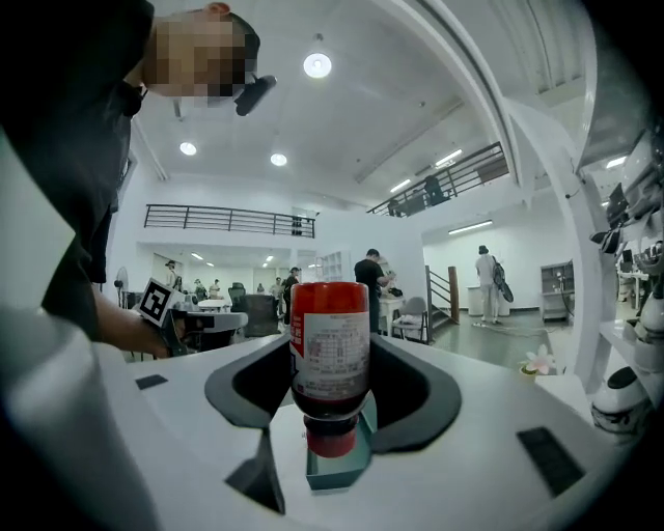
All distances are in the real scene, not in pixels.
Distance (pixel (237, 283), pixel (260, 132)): 15.7 feet
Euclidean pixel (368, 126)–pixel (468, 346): 20.2 feet
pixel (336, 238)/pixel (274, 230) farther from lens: pixel (274, 230)
